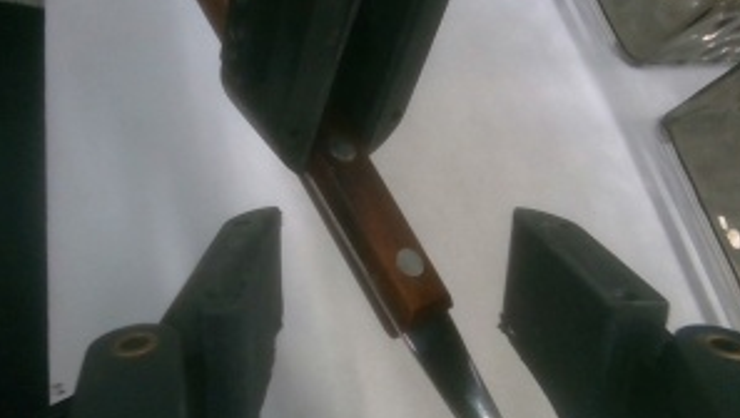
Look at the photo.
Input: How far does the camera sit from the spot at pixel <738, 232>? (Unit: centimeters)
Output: Estimated at 22.5 centimeters.
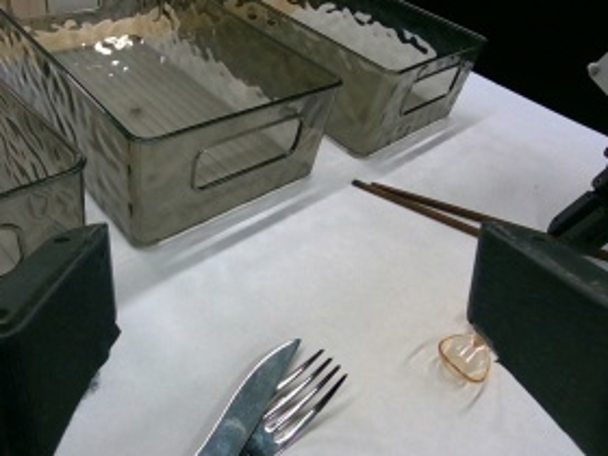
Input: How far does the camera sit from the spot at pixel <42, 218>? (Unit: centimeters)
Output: Estimated at 19.0 centimeters.
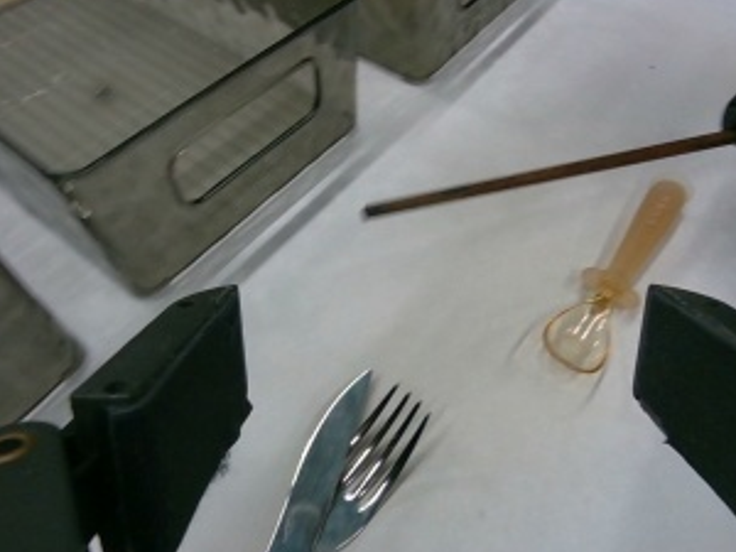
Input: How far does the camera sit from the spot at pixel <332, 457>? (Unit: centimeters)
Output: Estimated at 19.5 centimeters.
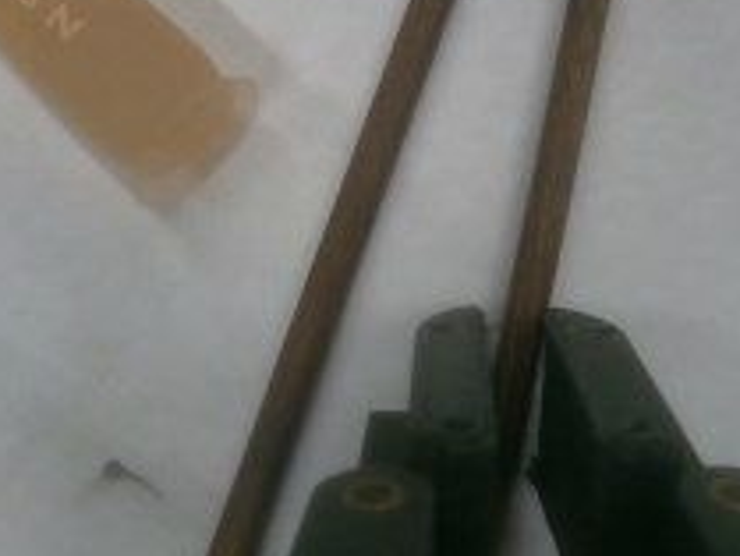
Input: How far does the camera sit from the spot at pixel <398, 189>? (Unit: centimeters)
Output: Estimated at 11.0 centimeters.
